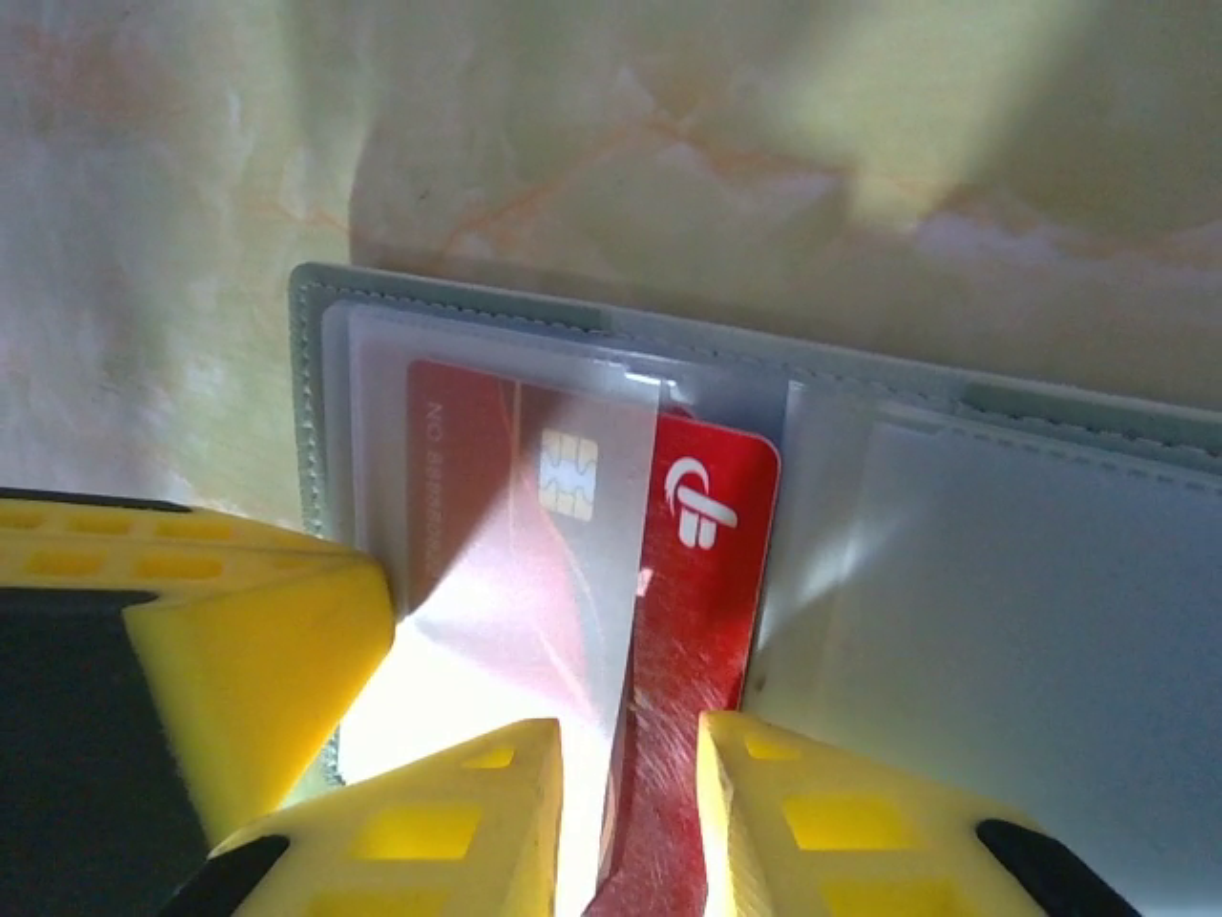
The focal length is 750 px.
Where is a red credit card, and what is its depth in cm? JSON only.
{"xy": [715, 476], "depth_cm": 8.4}
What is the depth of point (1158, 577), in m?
0.07
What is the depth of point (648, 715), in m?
0.10
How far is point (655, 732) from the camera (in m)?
0.10
